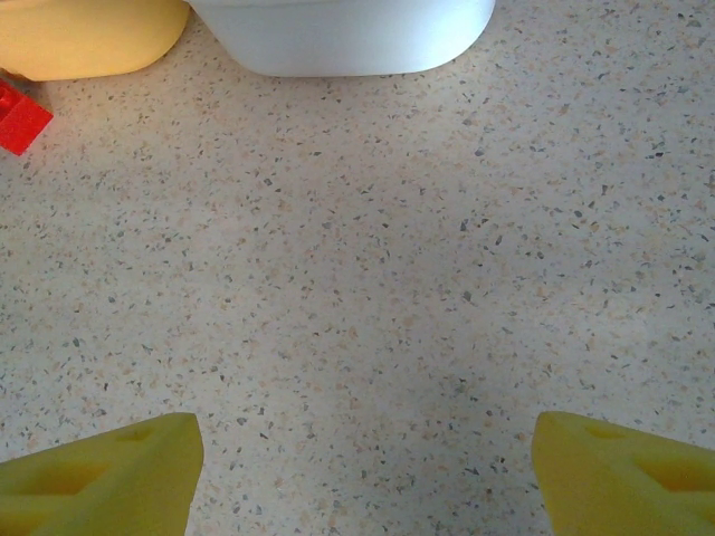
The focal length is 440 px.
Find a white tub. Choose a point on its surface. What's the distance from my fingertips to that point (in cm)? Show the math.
Where the fingertips would meet: at (365, 434), depth ≈ 9.3 cm
White tub: at (276, 38), depth ≈ 19.2 cm
Forward = object depth - fingertip depth = 19.2 - 9.3 = 9.9 cm
Right of the fingertips ≈ -3.8 cm
Down from the fingertips ≈ -13.8 cm
Total distance = √(forward² + right² + down²) = √(9.9² + (-3.8)² + (-13.8)²) = 17.4 cm
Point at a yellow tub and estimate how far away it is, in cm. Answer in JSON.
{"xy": [53, 39], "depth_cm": 20.8}
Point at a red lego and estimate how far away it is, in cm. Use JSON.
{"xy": [24, 117], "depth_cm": 24.8}
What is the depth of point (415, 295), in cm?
18.9
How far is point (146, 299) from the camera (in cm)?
21.4
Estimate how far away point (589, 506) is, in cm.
7.2
